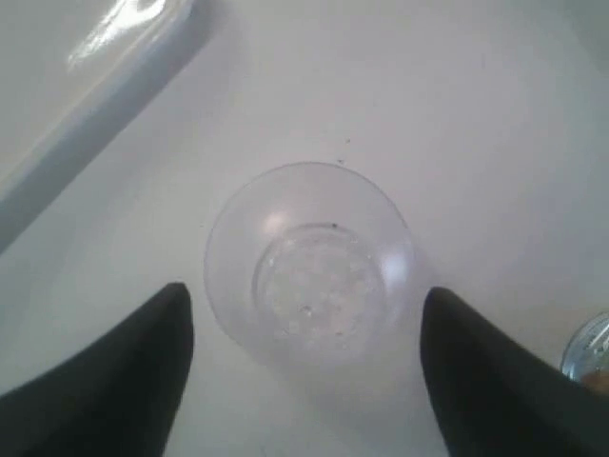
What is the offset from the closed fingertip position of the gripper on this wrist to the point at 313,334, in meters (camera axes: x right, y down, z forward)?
(0.003, 0.024, 0.091)

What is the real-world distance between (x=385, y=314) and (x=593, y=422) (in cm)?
14.8

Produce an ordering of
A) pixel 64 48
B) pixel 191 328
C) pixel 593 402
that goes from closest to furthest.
pixel 593 402
pixel 191 328
pixel 64 48

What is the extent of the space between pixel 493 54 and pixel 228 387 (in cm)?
19.0

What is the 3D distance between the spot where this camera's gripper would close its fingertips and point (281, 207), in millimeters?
97

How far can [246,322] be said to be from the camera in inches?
8.28

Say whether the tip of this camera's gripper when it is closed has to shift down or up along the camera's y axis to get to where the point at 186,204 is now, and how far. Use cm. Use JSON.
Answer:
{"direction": "up", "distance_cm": 3.5}

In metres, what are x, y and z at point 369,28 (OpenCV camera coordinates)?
(0.029, -0.079, 0.209)

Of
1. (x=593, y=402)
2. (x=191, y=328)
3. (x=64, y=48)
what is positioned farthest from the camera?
(x=64, y=48)

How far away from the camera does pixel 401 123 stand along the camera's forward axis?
21.1cm

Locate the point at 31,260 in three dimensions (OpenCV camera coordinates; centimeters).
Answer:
(-11.8, 2.3, 20.6)

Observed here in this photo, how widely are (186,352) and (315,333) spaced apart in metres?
0.105

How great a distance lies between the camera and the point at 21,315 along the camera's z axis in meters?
0.206

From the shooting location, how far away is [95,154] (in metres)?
0.207

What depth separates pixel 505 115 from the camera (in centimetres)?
21.3

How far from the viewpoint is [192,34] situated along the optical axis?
20.8 centimetres

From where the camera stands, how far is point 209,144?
20.8 centimetres

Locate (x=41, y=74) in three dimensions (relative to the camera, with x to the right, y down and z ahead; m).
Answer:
(-0.114, -0.057, 0.206)

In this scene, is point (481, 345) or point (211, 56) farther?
point (211, 56)

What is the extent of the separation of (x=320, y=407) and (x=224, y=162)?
11.8cm

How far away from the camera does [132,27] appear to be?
0.677 feet

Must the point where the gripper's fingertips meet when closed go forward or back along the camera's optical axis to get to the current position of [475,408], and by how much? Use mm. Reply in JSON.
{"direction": "back", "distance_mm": 32}

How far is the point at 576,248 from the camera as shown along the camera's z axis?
215 millimetres

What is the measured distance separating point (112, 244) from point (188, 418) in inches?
3.33

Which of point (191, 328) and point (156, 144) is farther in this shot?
point (156, 144)

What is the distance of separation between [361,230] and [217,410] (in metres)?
0.103

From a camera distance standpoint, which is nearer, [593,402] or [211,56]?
[593,402]
